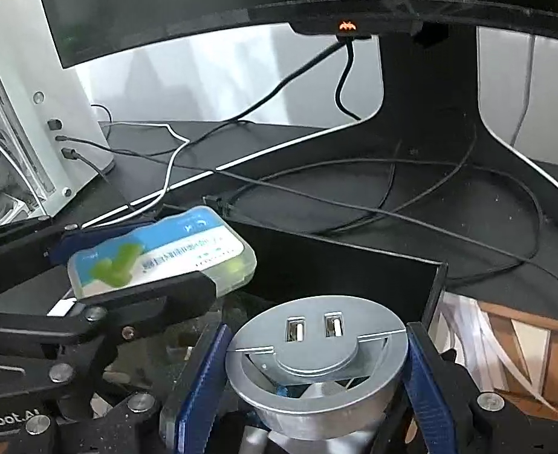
* **depth of the round silver USB hub at <317, 352>:** 106mm
* **farther-by the spot at <223, 124> vs the printed mat at <527, 333>:** 313mm
* **nearer item, the spot at <428, 5> vs the spot at <393, 121>:** the spot at <428, 5>
* **the spot at <402, 248> vs the spot at <48, 286> nearer:** the spot at <402, 248>
* **farther from lens, the spot at <338, 176> or the spot at <410, 299>:** the spot at <338, 176>
* **Euclidean the round silver USB hub at <317, 352>–the spot at <223, 124>:** 435mm
